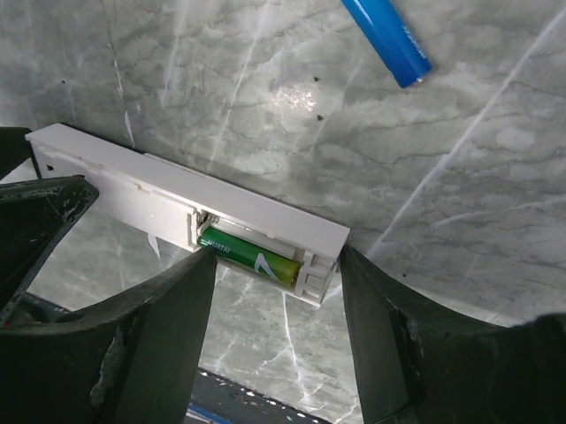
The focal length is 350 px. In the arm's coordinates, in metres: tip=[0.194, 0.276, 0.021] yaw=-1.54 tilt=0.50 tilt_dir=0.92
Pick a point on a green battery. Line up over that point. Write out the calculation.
Green battery: at (256, 258)
Going straight down, the gripper lands at: (276, 253)
Offset right in the image ≈ -0.004 m
Offset up in the image ≈ 0.005 m
Image right, in the arm's axes = (cos(yaw), sin(yaw)) = (cos(-1.54), sin(-1.54)) = (0.031, -1.000)
Image up, in the arm's axes = (-sin(yaw), cos(yaw)) = (1.000, 0.031)
Move = offset right * image right + offset up * image up = -0.004 * (0.031, -1.000) + 0.005 * (1.000, 0.031) = (0.005, 0.004) m
New position = tip + move = (0.194, 0.276) + (0.005, 0.004) = (0.199, 0.280) m
Length of the move = sqrt(0.005^2 + 0.004^2) = 0.006 m
Lined up before moving (within 0.02 m)? 0.006 < 0.02, so yes
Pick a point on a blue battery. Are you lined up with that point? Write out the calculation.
Blue battery: at (376, 17)
Going straight down, the gripper lands at: (276, 253)
Offset right in the image ≈ 0.030 m
Offset up in the image ≈ 0.090 m
Image right, in the arm's axes = (cos(yaw), sin(yaw)) = (cos(-1.54), sin(-1.54)) = (0.031, -1.000)
Image up, in the arm's axes = (-sin(yaw), cos(yaw)) = (1.000, 0.031)
Move = offset right * image right + offset up * image up = 0.030 * (0.031, -1.000) + 0.090 * (1.000, 0.031) = (0.091, -0.027) m
New position = tip + move = (0.194, 0.276) + (0.091, -0.027) = (0.285, 0.249) m
Length of the move = sqrt(0.091^2 + (-0.027)^2) = 0.095 m
Lined up (within 0.02 m)? 0.095 >= 0.02, so no
